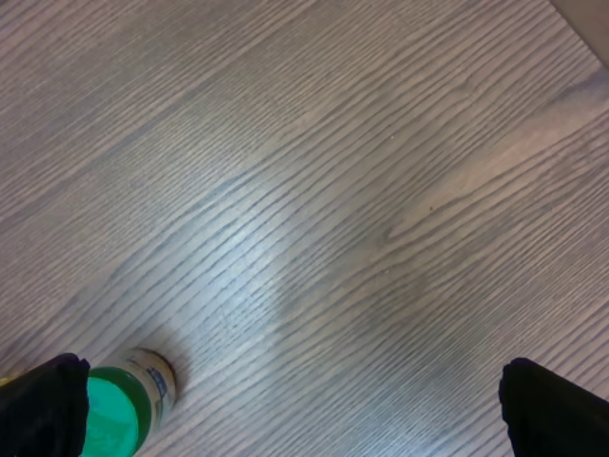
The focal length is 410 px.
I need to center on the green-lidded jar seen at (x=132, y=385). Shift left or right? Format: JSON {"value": "left"}
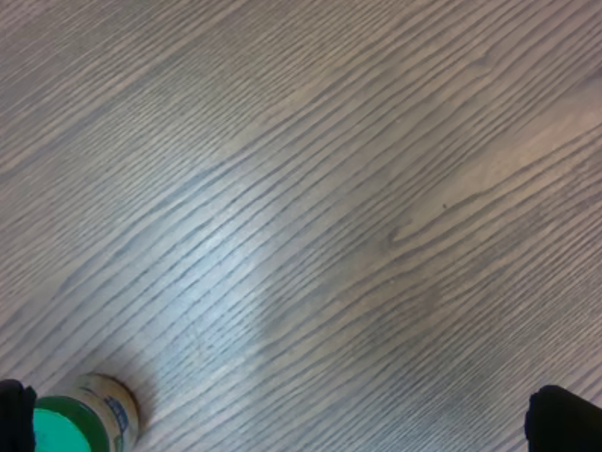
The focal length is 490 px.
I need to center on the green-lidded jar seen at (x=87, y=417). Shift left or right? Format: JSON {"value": "left"}
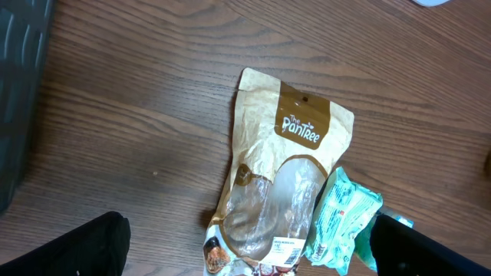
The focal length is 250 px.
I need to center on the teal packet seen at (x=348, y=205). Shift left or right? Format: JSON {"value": "right"}
